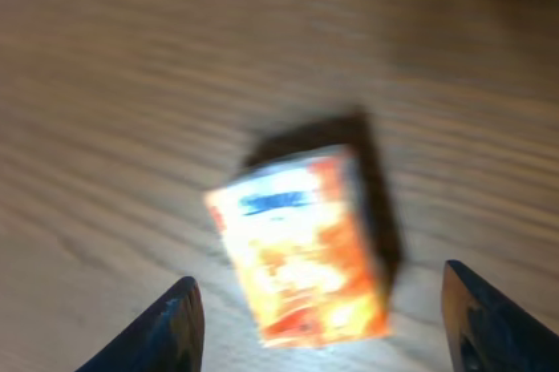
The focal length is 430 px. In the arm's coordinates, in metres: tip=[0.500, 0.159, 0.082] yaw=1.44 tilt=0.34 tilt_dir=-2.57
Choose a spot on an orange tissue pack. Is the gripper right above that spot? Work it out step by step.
Orange tissue pack: at (287, 211)
Going straight down, the gripper lands at: (345, 217)
Offset right in the picture ≈ -0.021 m
Offset up in the picture ≈ 0.000 m
Picture right, in the arm's axes = (cos(yaw), sin(yaw)) = (cos(1.44), sin(1.44)) = (0.130, 0.991)
Picture up, in the arm's axes = (-sin(yaw), cos(yaw)) = (-0.991, 0.130)
Move = offset right × picture right + offset up × picture up = -0.021 × (0.130, 0.991) + 0.000 × (-0.991, 0.130) = (-0.003, -0.021) m
New position = tip + move = (0.500, 0.159) + (-0.003, -0.021) = (0.497, 0.138) m
Length of the move = √((-0.003)² + (-0.021)²) = 0.021 m
Lined up (within 0.02 m)? 0.021 ≥ 0.02, so no
